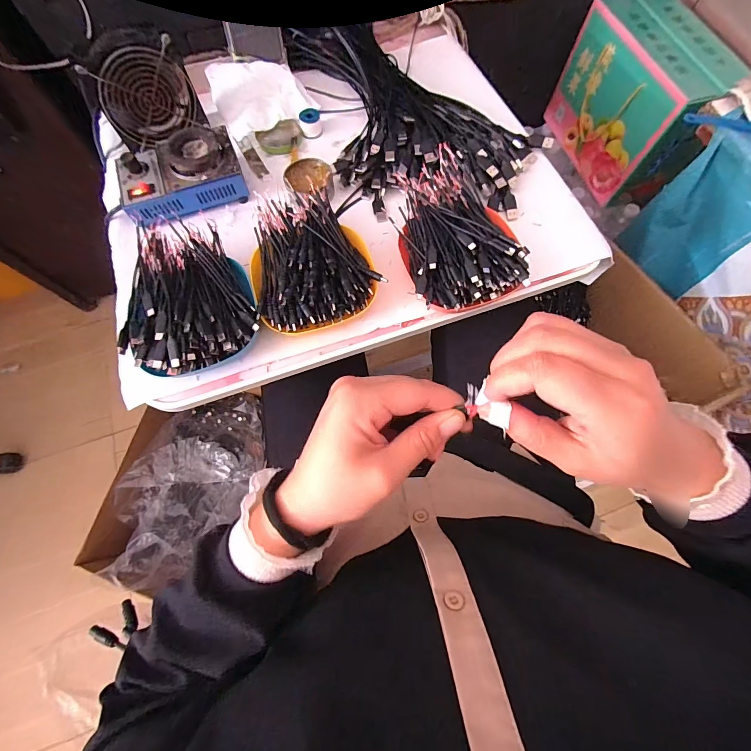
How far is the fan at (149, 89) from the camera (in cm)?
45.8
